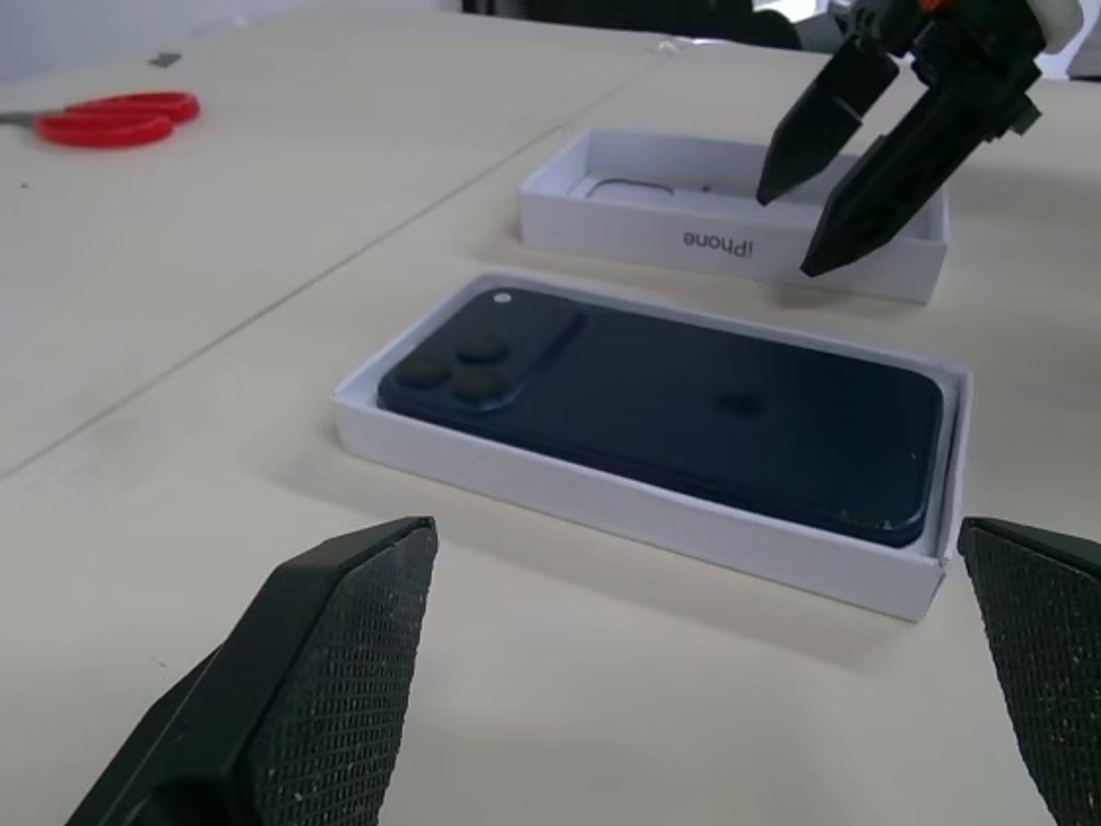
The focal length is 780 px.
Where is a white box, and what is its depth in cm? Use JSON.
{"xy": [648, 515], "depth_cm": 20.4}
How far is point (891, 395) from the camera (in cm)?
22.9
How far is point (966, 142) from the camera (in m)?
0.259
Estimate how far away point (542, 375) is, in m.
0.234
